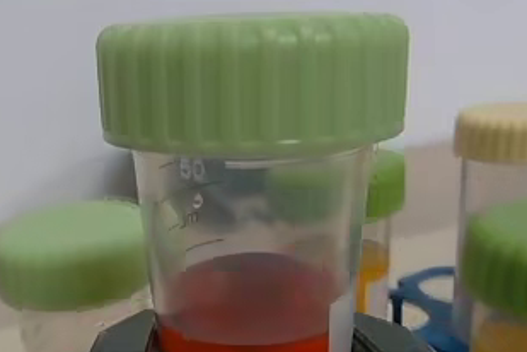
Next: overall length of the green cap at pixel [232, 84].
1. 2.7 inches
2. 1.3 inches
2
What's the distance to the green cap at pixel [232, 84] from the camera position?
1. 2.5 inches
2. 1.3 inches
1
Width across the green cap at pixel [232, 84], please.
0.5 inches
